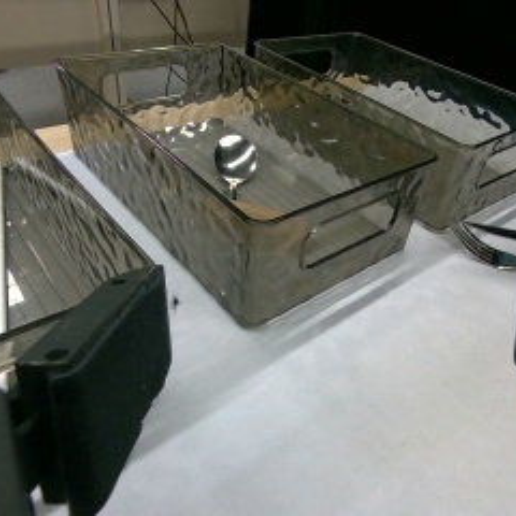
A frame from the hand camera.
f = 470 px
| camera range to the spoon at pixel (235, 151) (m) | 0.384 |
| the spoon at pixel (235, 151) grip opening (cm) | 3.0 |
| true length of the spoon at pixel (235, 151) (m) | 0.053 |
